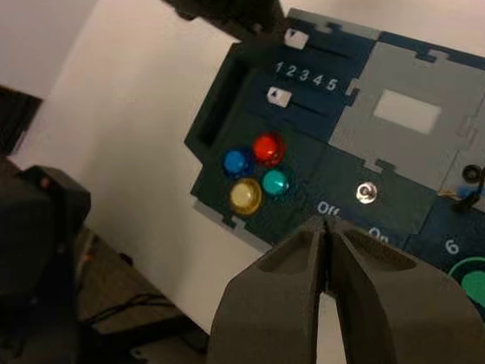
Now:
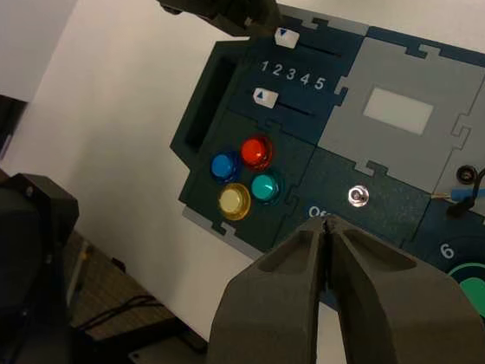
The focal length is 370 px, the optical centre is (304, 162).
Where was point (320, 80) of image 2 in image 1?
[333, 81]
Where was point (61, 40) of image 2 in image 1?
[78, 40]
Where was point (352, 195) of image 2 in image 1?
[360, 191]
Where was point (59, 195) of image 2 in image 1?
[73, 187]
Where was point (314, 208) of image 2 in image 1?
[323, 203]
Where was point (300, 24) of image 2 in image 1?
[313, 28]
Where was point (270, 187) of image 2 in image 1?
[281, 183]
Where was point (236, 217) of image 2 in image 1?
[246, 211]
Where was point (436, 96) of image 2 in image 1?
[444, 99]
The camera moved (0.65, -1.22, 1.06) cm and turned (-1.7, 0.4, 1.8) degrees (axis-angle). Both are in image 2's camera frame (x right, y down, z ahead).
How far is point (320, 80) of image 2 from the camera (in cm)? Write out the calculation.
Match in image 1: (333, 81)
Lens distortion: small
Corrected for the turn = (333, 81) rotated by (1.7, -0.4, -1.8) degrees = (328, 69)
Disparity in y = 69 - 80 = -11 px
Pixels from centre = 69 - 162 = -93 px
Depth = (focal length * move down - pixels from centre * move ahead) / disparity = (370 * (-1.22) - (-93) * 1.06) / (-11) = (-451.4 - (-98.58)) / (-11) = -352.82 / (-11) = 32.1 cm
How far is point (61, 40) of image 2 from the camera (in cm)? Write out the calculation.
Match in image 1: (78, 40)
Lens distortion: small
Corrected for the turn = (78, 40) rotated by (1.7, -0.4, -1.8) degrees = (68, 34)
Disparity in x = 68 - 61 = 7 px, too small to triangulate
Depth: about 61.4 cm
